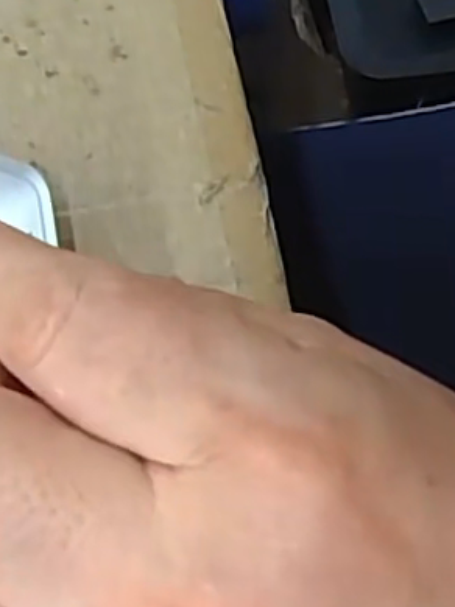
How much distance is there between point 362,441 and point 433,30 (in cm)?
58.8

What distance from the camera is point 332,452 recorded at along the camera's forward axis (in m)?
0.11

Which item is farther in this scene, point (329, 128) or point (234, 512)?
point (329, 128)

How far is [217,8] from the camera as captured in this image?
231mm

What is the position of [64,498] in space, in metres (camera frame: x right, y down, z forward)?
(-0.020, 0.024, 0.115)

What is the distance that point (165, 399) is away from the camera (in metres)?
0.12

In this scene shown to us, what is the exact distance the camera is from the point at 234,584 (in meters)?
0.11

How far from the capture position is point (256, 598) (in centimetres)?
11.3

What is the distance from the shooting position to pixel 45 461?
117 mm

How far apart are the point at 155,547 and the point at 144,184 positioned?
0.390ft

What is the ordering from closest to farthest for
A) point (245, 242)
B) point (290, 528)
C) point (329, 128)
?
point (290, 528)
point (245, 242)
point (329, 128)

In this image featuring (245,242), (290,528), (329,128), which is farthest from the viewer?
(329,128)

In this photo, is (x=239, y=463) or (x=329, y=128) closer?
(x=239, y=463)

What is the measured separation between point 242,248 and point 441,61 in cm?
50.5

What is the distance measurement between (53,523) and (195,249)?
107mm

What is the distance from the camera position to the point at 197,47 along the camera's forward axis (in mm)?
228

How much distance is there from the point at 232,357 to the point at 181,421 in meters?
0.01

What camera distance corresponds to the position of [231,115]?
0.22 metres

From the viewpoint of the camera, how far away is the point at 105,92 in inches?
8.81

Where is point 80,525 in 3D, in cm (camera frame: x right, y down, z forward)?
(-1.8, 2.7, 11.4)

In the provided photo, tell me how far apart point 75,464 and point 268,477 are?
25 mm

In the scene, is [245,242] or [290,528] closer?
[290,528]

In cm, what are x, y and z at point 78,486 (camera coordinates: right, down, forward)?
(-1.8, 2.2, 11.6)
